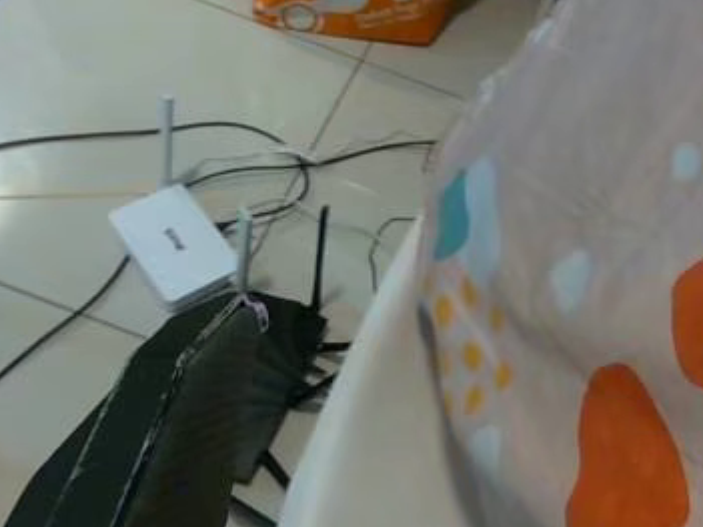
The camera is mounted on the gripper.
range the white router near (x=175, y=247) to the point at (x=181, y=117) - 234 mm
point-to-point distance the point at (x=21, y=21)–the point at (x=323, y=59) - 423 mm
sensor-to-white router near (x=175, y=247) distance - 999 mm
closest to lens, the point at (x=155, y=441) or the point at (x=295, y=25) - the point at (x=155, y=441)
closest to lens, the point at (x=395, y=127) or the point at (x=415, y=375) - the point at (x=415, y=375)
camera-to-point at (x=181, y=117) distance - 1146 mm
